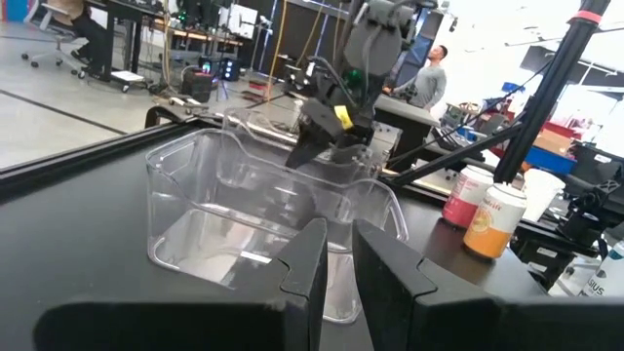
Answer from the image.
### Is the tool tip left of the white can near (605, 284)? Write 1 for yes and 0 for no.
1

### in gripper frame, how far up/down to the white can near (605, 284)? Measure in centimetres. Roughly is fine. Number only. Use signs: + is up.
-16

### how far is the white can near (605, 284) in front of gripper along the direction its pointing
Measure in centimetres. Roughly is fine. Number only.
17

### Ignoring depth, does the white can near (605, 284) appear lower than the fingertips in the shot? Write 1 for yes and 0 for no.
1

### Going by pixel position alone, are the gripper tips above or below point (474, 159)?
below

